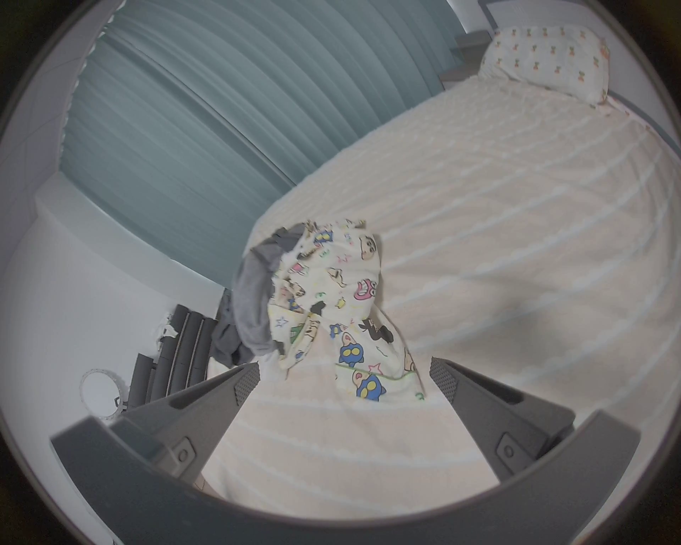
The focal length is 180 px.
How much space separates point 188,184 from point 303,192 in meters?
1.10

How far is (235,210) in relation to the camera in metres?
1.38

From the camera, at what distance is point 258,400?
36.2cm

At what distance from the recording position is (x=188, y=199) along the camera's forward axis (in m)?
1.22

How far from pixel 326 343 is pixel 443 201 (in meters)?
0.37

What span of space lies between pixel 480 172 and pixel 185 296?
98.98 inches

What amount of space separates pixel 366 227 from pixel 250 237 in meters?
0.95

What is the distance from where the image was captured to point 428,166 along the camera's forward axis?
1.335 feet

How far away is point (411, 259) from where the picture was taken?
312mm

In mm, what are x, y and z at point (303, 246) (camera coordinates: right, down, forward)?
(-78, -57, 378)

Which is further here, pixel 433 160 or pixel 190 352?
pixel 190 352

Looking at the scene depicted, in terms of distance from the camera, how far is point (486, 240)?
23.4 cm

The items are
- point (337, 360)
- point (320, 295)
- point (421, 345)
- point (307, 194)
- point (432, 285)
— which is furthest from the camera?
point (307, 194)

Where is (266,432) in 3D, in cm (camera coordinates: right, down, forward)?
(-15.7, 34.1, 29.9)

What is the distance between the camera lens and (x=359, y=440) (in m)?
0.21

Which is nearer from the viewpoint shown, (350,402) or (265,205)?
(350,402)

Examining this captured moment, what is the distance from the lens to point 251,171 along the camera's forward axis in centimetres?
116.3

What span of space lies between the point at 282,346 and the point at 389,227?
0.34 metres

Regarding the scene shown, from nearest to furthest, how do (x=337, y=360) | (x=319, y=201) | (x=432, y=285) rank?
(x=432, y=285) < (x=337, y=360) < (x=319, y=201)

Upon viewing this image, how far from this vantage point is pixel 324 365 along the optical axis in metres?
0.31

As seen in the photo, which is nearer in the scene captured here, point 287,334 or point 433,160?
point 287,334

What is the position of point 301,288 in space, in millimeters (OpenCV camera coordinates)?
(-81, 32, 382)

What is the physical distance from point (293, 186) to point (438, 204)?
1.23 metres
